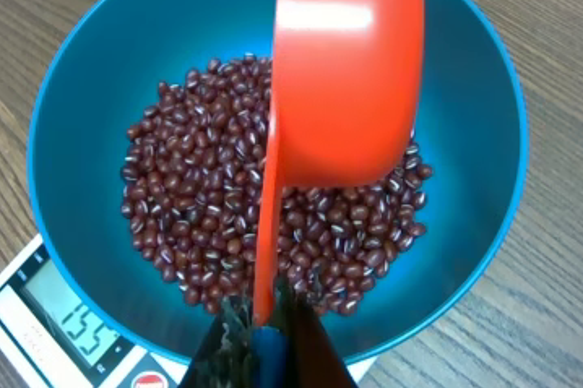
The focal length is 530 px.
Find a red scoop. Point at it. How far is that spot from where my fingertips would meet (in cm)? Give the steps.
Where the fingertips would meet: at (280, 326), depth ≈ 9.5 cm
Red scoop: at (343, 54), depth ≈ 9.9 cm
Forward = object depth - fingertip depth = 9.9 - 9.5 = 0.4 cm
Right of the fingertips ≈ 1.2 cm
Down from the fingertips ≈ -4.9 cm
Distance = √(forward² + right² + down²) = √(0.4² + 1.2² + (-4.9)²) = 5.1 cm
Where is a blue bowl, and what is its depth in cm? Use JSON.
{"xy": [75, 119], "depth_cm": 20.1}
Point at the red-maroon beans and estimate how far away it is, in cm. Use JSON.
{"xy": [205, 200], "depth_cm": 21.2}
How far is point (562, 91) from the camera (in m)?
0.288
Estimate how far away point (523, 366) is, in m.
0.230
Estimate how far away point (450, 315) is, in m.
0.241
